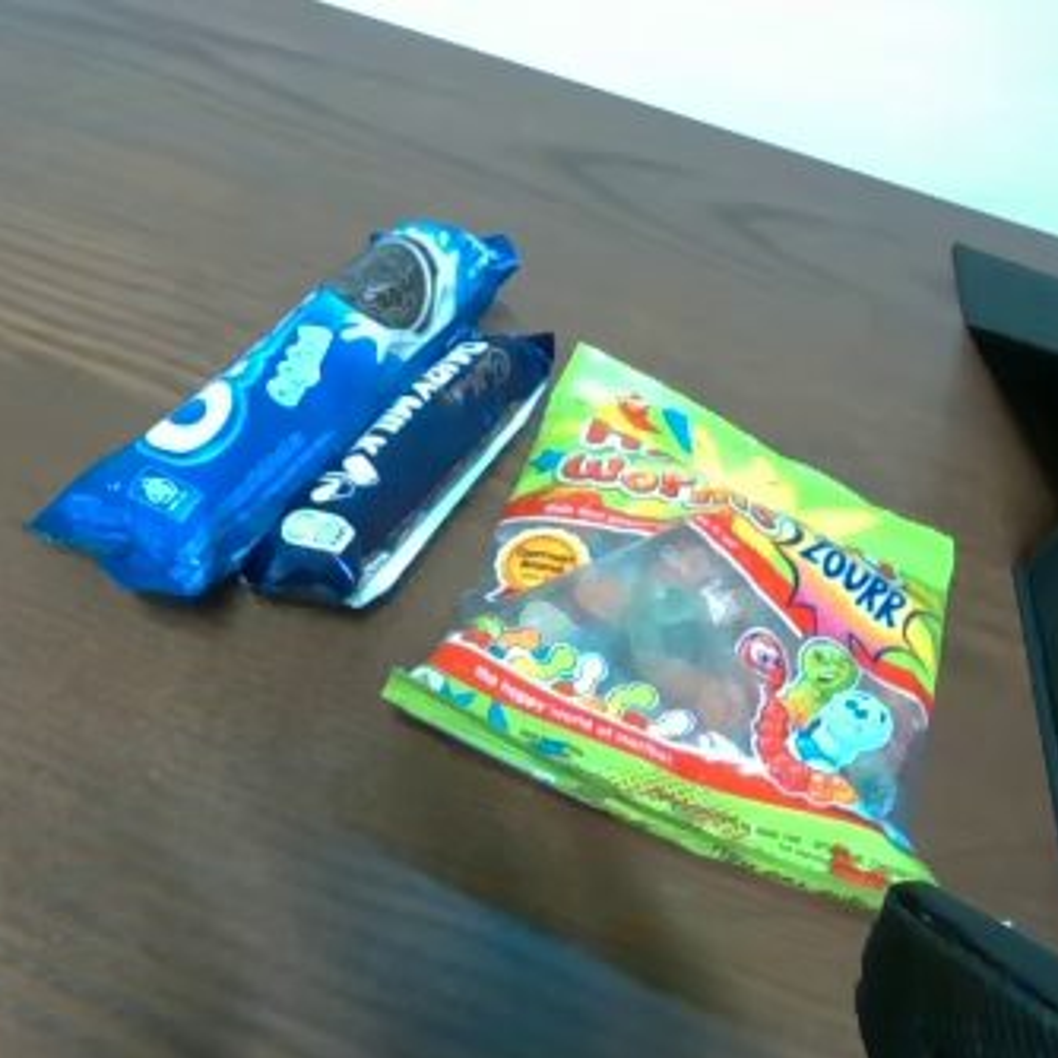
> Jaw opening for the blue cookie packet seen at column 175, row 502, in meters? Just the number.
0.037
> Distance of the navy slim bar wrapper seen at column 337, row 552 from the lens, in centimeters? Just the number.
26.2
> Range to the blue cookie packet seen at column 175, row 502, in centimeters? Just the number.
24.8
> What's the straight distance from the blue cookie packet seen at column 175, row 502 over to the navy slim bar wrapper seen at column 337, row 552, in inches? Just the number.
1.7
